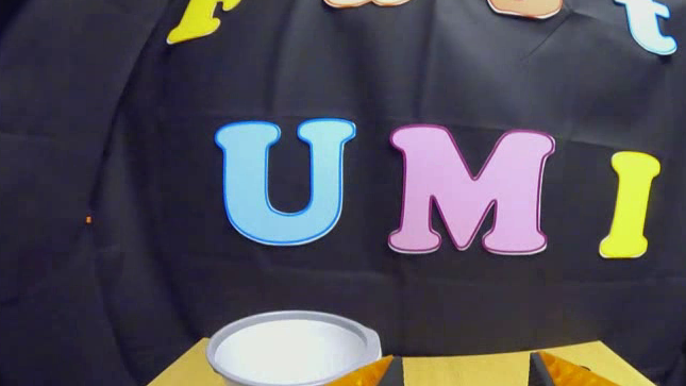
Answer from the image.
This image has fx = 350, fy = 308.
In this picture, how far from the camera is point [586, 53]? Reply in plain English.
Seen from the camera, point [586, 53] lies at a depth of 17.6 inches.
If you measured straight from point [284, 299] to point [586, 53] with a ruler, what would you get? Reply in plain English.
The vector from point [284, 299] to point [586, 53] has a length of 30.2 inches.
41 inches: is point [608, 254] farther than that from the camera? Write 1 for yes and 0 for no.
0
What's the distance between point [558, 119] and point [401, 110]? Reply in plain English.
The direct distance between point [558, 119] and point [401, 110] works out to 10.6 inches.
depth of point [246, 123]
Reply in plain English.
The image puts point [246, 123] at a depth of 23.2 inches.
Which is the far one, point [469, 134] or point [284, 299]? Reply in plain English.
Given point [469, 134] and point [284, 299], the farther one from the lens is point [284, 299].
